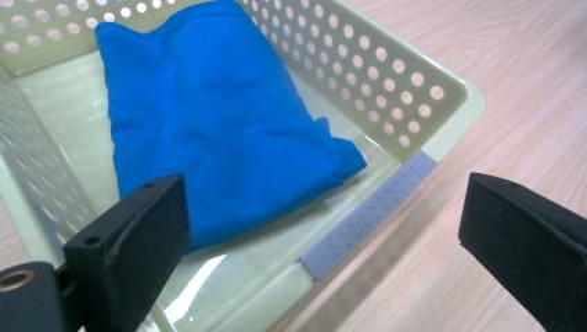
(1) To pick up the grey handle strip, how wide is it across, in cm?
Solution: 1.0 cm
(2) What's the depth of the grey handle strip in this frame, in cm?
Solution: 11.9 cm
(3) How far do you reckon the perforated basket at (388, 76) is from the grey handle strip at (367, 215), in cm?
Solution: 12.3 cm
